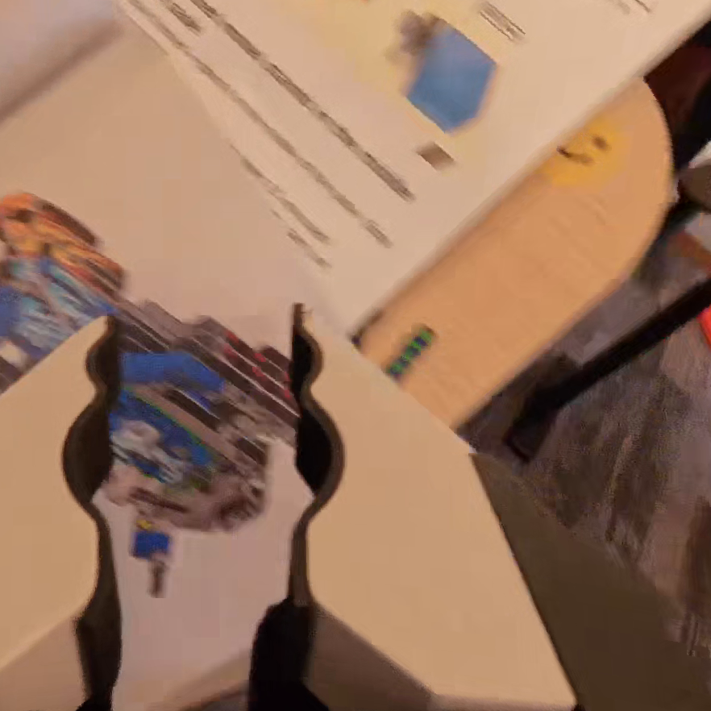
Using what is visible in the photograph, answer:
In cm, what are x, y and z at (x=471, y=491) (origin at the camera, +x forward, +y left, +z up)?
(9.2, -1.4, -1.8)

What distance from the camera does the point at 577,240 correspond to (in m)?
0.20

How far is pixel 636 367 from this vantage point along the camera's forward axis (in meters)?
2.57

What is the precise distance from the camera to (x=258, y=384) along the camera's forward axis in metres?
0.17

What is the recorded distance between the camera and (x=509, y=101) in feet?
0.67

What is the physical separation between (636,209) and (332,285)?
8.6 centimetres

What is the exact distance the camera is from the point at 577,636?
0.07 meters

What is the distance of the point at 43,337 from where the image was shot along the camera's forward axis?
15.5 centimetres

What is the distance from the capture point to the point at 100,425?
95 mm

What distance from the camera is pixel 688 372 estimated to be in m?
2.76

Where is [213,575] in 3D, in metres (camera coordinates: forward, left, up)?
(0.176, 0.041, -0.063)

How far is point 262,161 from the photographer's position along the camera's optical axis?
0.646ft

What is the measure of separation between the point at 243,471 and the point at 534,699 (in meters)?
0.12

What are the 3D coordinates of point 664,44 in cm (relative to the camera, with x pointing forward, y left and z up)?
(21.4, -8.2, 8.7)
